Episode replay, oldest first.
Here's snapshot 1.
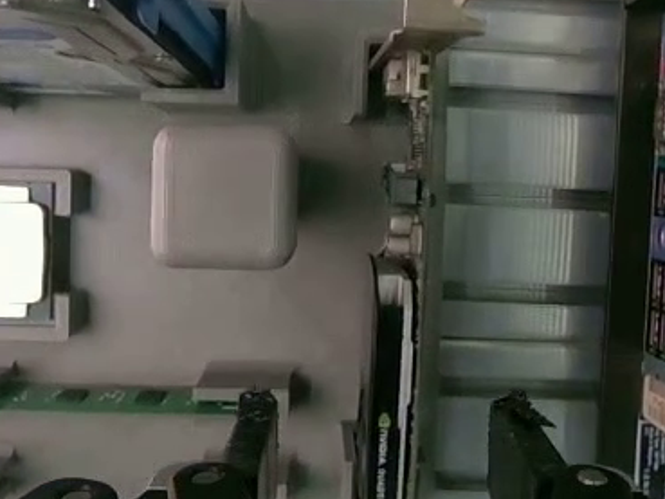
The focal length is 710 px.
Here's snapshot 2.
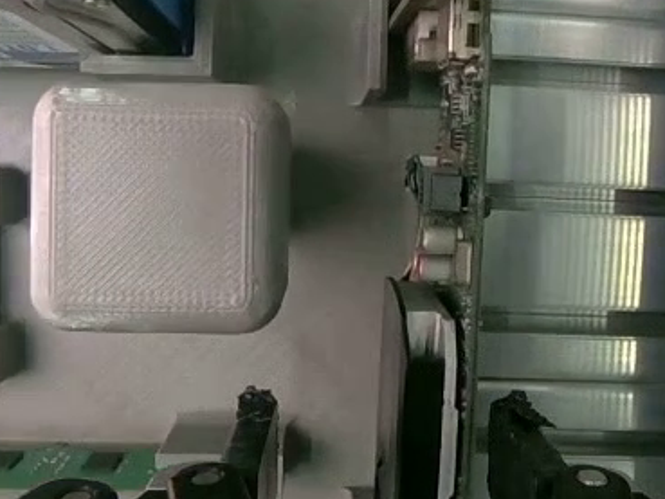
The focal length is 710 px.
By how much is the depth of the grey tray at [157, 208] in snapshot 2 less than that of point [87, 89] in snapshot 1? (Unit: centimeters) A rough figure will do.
18
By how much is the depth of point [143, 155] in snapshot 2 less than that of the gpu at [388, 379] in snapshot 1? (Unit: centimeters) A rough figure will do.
13
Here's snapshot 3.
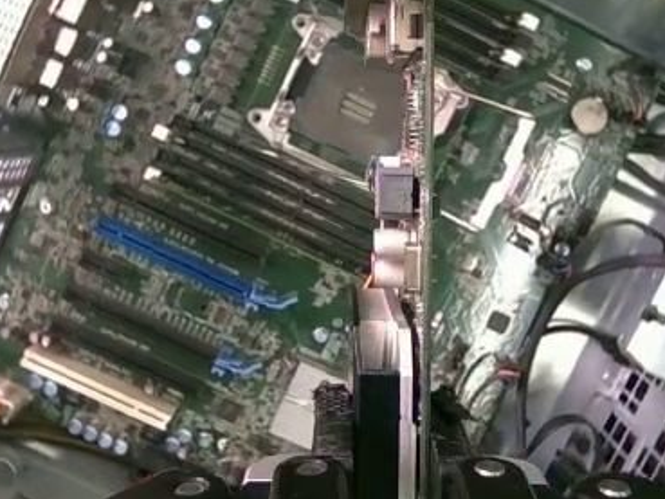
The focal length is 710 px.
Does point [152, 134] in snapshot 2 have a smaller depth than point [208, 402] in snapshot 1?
Yes.
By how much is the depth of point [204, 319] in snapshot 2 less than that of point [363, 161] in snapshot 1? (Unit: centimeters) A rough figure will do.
20
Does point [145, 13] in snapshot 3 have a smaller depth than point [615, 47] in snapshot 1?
No.
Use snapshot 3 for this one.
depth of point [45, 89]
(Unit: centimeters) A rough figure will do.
37
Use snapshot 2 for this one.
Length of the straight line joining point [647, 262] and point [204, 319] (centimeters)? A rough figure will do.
19
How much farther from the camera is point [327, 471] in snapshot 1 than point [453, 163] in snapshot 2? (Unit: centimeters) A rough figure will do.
13
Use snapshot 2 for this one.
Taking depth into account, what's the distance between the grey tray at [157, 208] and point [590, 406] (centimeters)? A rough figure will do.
19
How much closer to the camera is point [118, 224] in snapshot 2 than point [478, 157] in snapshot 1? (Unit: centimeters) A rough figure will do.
21
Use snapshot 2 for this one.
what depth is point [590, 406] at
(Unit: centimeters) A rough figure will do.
23
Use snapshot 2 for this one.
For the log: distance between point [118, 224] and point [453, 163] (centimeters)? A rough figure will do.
10
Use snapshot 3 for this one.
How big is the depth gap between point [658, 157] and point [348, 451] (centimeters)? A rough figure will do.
27
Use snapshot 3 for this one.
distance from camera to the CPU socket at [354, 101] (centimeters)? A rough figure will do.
37
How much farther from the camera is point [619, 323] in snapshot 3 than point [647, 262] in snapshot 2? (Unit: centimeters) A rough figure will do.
18
